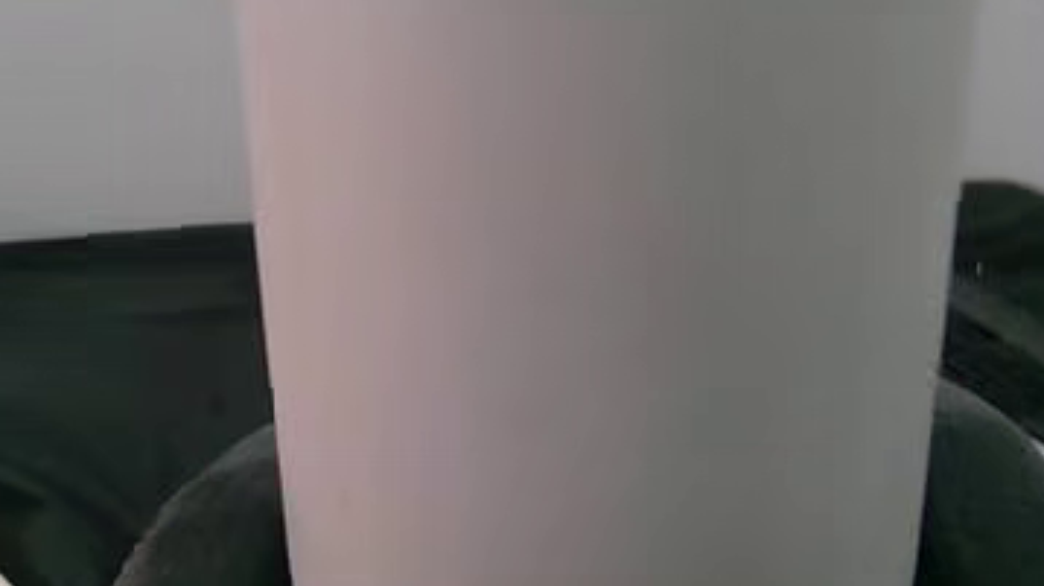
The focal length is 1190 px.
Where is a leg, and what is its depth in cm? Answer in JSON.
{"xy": [610, 371], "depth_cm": 5.4}
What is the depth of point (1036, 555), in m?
0.063
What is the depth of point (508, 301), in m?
0.054
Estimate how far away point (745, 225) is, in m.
0.054
